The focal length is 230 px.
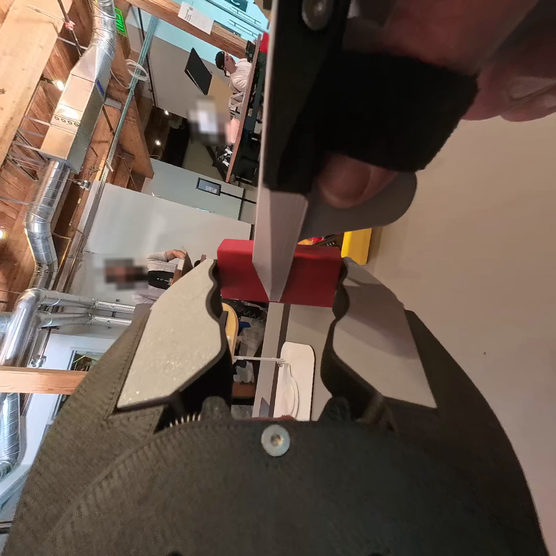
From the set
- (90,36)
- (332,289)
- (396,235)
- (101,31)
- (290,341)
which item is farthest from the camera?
(90,36)

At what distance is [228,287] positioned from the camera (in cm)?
12.5

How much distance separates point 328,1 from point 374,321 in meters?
0.081

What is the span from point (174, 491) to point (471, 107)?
5.42 inches

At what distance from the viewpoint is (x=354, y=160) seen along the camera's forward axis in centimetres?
6.7

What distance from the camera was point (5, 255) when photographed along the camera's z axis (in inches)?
123.63

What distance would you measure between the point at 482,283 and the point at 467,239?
46 mm

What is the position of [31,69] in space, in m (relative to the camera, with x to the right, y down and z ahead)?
(-2.691, -2.271, 2.546)

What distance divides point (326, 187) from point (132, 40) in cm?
771.4

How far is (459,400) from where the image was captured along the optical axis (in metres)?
0.060

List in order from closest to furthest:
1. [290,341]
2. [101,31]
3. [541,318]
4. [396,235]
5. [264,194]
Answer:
[264,194] < [541,318] < [396,235] < [290,341] < [101,31]

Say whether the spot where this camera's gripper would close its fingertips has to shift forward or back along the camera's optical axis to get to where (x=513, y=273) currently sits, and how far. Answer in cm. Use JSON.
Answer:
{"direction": "forward", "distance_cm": 4.4}

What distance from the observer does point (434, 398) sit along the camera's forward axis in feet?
0.197

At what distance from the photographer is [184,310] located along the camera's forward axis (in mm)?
88

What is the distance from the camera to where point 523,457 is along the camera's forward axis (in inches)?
6.34

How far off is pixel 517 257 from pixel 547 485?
0.509ft

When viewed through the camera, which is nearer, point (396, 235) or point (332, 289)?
point (332, 289)

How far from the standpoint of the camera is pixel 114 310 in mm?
3928

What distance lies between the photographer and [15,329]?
231.4cm

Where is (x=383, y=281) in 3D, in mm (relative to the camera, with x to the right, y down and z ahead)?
(143, 5, 316)

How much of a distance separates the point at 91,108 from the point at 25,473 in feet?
15.097

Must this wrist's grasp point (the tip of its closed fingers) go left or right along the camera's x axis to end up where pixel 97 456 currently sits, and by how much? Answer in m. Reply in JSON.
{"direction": "left", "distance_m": 0.039}

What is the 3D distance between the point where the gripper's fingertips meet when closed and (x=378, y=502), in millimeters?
115

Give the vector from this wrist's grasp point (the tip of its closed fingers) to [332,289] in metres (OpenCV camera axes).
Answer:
(0.027, 0.016, -0.023)

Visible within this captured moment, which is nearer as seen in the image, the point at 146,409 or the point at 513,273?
the point at 146,409

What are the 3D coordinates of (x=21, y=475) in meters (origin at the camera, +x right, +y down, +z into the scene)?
(-3.039, 2.343, 2.761)

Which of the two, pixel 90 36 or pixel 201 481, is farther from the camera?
pixel 90 36
